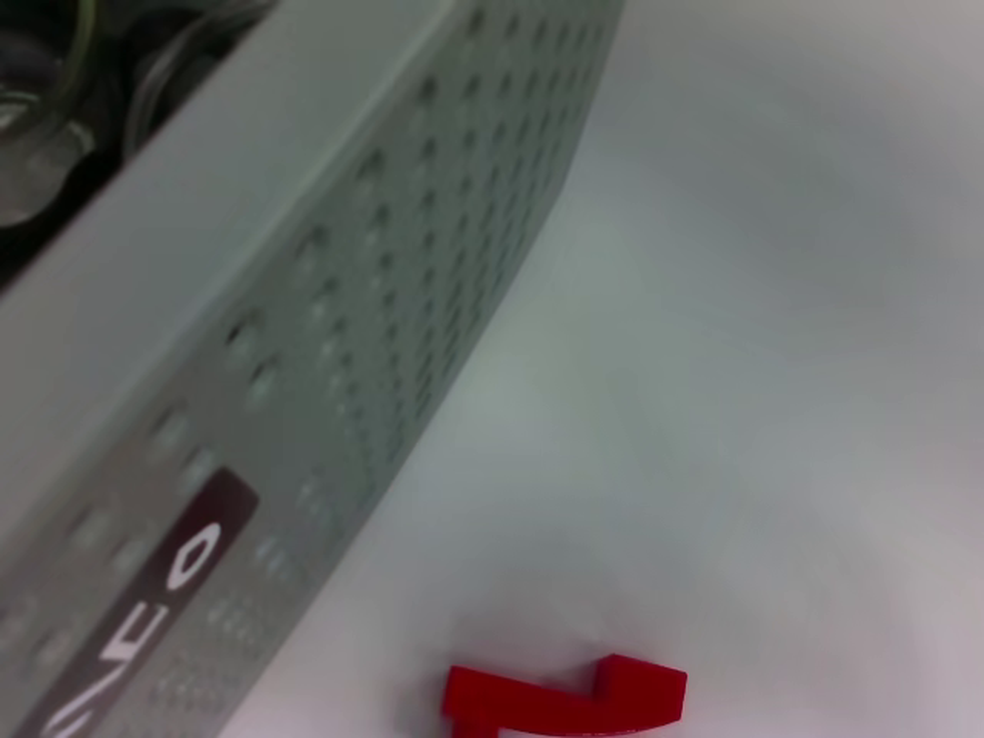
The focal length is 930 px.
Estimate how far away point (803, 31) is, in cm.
26.3
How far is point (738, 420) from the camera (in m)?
0.22
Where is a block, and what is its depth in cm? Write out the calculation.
Pixel: (561, 700)
Opposite edges: (443, 696), (684, 696)
Size in pixels = 684 − 443 = 241 px
Real size ≈ 4.8 cm
Distance = focal length × real size / size in pixels = 930 × 4.8 / 241 = 18.5 cm
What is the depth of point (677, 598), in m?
0.21
